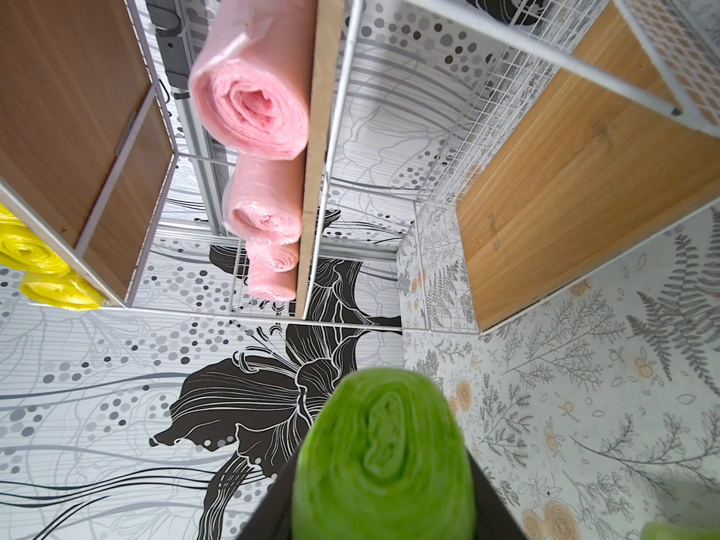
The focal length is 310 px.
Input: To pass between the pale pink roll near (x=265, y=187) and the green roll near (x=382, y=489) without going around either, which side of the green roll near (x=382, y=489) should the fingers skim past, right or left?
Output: Left
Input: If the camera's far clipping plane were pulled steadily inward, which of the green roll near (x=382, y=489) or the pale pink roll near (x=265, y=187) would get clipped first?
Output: The pale pink roll
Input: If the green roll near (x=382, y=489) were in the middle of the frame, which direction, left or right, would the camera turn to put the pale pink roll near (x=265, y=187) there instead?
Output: Left
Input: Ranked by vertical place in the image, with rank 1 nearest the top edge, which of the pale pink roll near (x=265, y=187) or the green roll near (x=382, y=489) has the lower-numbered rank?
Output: The pale pink roll
